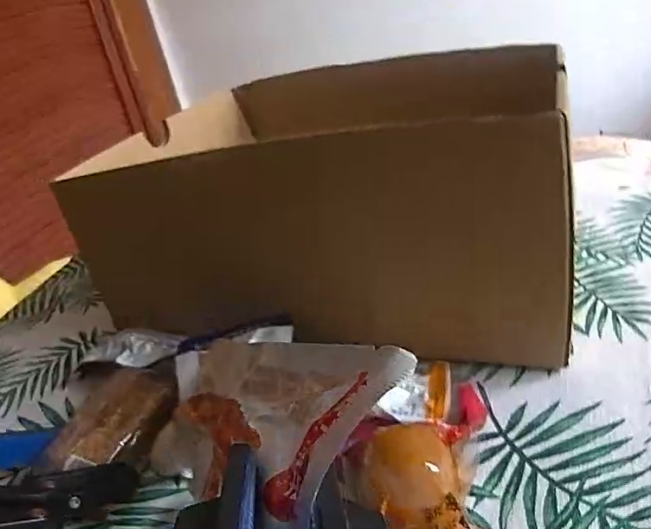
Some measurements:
Find the distance between pixel (646,287) and the camera.
The distance from the camera to pixel (646,287) is 277 millimeters.
Find the distance between pixel (76,474) and the camera.
The distance from the camera to pixel (76,474) is 197 millimeters.
Find the distance between pixel (116,71) and the camera.
The distance from the camera to pixel (116,71) is 1238 millimeters.
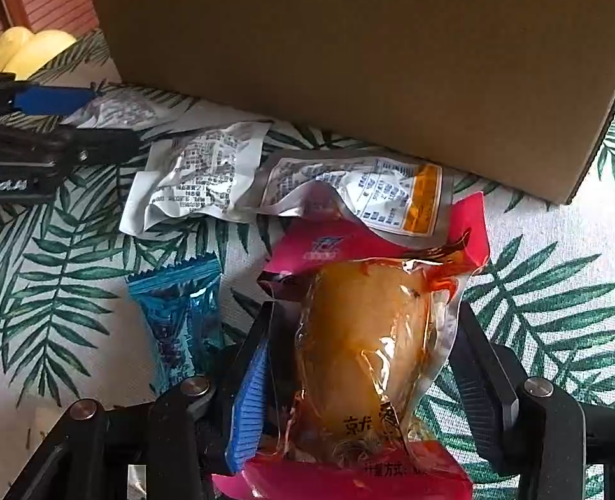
Find the distance between pixel (311,453) and the camera.
The distance from the camera to pixel (311,453) is 87 millimeters.
Find the distance between pixel (405,216) and the camera.
The distance from the camera to pixel (405,216) is 137 millimeters.
Find the distance between pixel (466,222) and the camera.
The distance from the camera to pixel (466,222) is 125 millimeters.
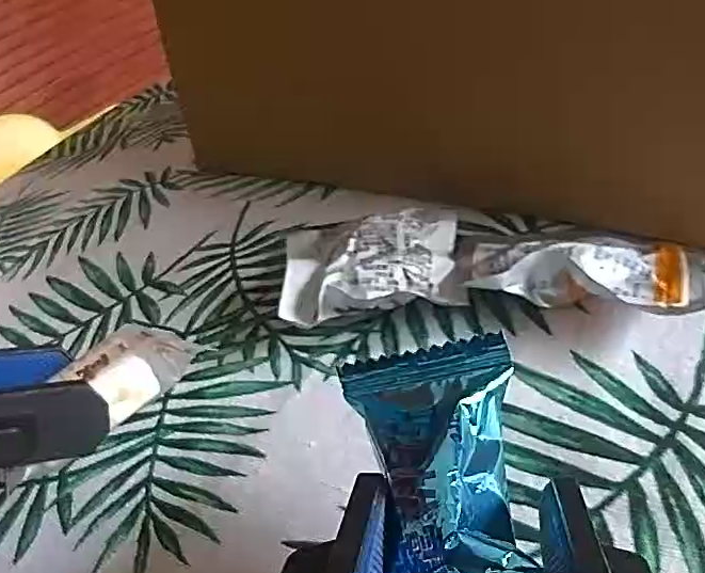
Find the distance between pixel (371,131) and the camera.
The distance from the camera to pixel (371,131) is 263 millimeters.
Find the distance between pixel (31,263) and the camera.
The distance from the camera to pixel (31,263) is 301 millimeters.
Find the distance between pixel (426,355) and the camera.
The distance from the camera to pixel (426,355) is 134 millimeters.
